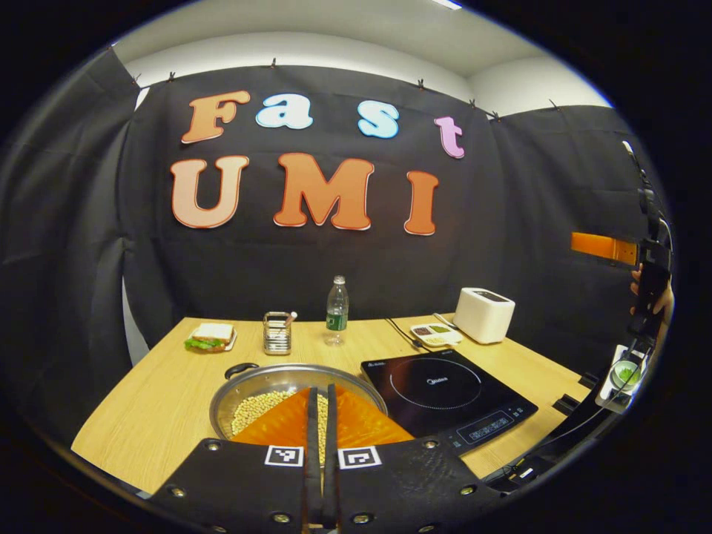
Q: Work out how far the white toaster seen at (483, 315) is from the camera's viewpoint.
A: approximately 25.9 inches
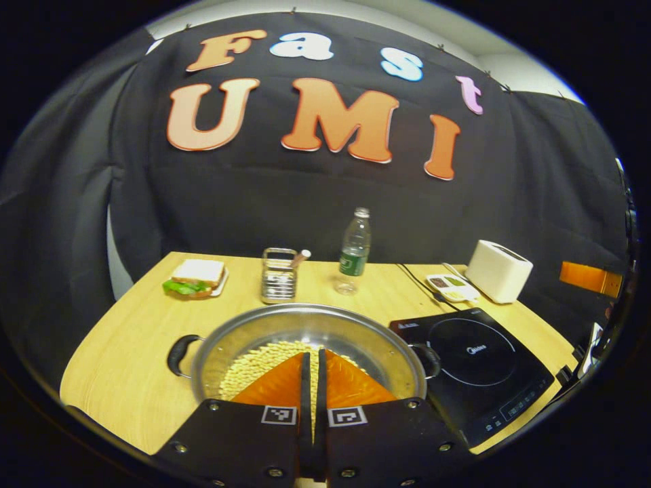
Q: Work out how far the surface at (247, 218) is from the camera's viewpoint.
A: approximately 27.7 inches
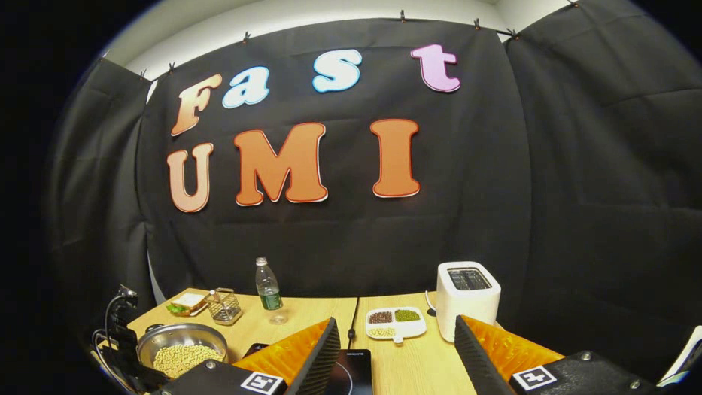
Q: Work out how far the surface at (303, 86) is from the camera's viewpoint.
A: approximately 34.3 inches
